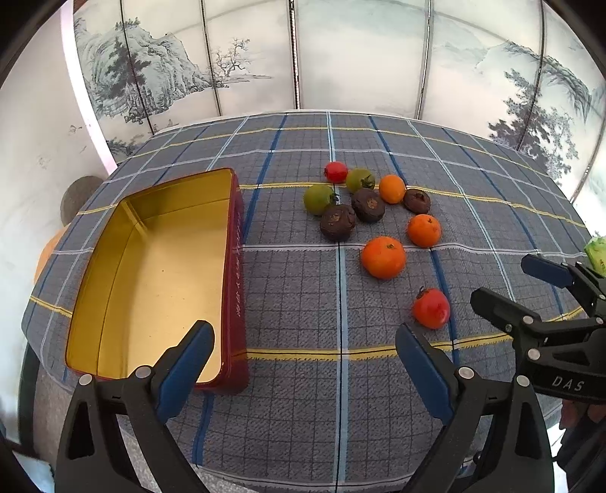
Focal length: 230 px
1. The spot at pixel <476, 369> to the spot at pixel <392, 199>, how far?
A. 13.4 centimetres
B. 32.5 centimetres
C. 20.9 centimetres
C
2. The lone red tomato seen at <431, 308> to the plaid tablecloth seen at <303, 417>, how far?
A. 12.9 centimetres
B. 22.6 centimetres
A
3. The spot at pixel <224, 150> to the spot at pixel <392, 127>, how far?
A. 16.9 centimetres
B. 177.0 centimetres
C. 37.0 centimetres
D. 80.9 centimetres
C
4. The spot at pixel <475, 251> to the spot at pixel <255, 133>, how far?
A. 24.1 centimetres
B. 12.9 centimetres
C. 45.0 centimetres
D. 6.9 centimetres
C
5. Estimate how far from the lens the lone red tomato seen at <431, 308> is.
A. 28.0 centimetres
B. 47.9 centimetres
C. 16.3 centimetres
C
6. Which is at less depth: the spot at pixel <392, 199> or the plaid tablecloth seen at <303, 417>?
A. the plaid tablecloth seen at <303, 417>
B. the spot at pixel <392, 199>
A
